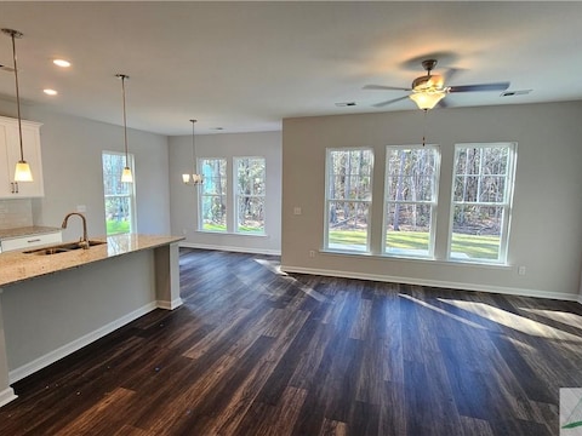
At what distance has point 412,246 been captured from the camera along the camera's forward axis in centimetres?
523

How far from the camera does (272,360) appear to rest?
2.93 meters

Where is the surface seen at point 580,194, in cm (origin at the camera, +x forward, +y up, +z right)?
(440, 32, 388)

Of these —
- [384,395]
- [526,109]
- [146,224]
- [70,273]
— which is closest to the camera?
[384,395]

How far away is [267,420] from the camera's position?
2173 mm

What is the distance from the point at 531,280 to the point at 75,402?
18.2ft

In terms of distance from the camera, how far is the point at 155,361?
2850 mm

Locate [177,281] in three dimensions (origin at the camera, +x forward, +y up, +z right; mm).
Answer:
(4075, -808, -1444)

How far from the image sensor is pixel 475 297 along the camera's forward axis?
15.1 feet

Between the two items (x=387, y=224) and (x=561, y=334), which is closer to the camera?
(x=561, y=334)

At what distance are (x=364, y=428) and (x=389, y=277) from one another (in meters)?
3.34

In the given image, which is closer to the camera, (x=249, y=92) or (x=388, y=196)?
(x=249, y=92)

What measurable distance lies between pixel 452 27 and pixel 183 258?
5884 mm

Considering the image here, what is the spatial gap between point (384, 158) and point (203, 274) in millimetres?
3572

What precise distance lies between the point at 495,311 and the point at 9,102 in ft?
22.9

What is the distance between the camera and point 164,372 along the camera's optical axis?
2692mm

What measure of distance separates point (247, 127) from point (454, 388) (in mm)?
5389

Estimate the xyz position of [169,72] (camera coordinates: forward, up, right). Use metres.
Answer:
(3.13, 1.43, -1.19)

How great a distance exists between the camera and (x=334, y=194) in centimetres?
551

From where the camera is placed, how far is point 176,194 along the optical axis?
25.4ft

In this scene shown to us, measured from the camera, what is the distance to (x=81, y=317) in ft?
10.1

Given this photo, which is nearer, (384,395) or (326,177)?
(384,395)

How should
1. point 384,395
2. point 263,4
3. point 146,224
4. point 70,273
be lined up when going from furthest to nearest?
point 146,224 → point 70,273 → point 384,395 → point 263,4
